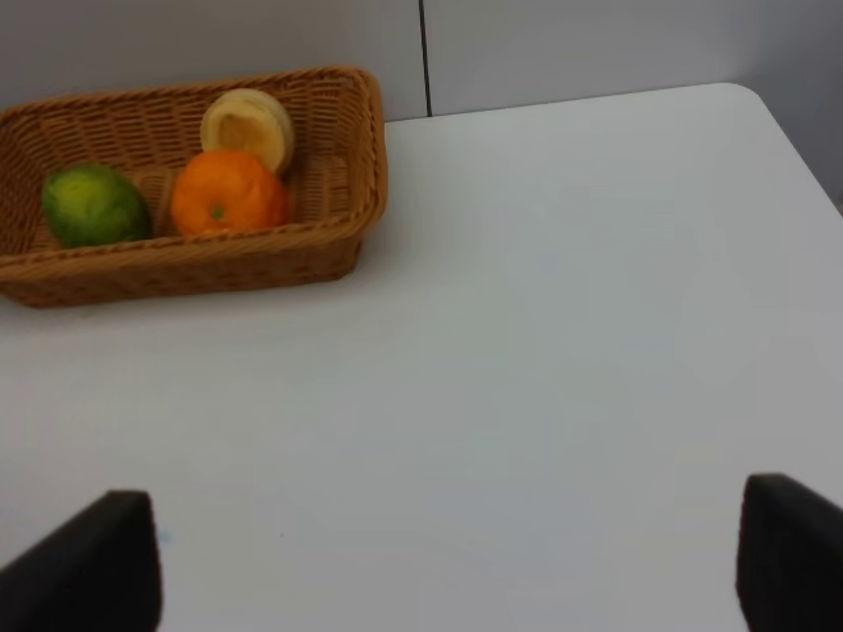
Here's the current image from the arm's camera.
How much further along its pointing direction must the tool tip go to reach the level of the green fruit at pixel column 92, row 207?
39.2 cm
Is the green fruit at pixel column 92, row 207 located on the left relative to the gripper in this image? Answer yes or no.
Yes
